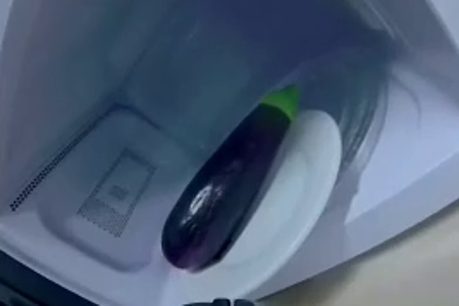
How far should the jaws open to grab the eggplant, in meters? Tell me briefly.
0.038 metres wide.

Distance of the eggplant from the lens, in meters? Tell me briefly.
0.158 metres.

